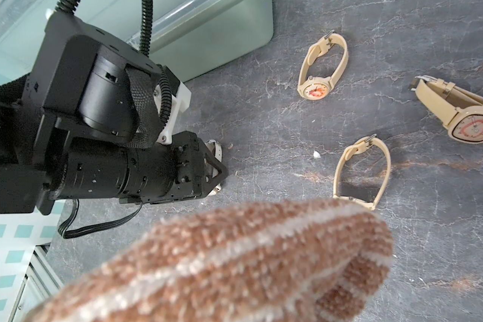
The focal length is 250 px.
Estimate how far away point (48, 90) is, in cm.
15.5
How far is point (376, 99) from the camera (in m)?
0.284
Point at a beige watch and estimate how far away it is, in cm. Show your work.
Pixel: (472, 121)
Endpoints: (447, 130), (466, 90)
Span in the image = sqrt((466 - 447)**2 + (130 - 90)**2) = 44 px
Actual span ~ 4.0 cm
Depth = focal length * actual span / span in the image = 250 * 4.0 / 44 = 22.7 cm
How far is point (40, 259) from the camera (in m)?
0.590
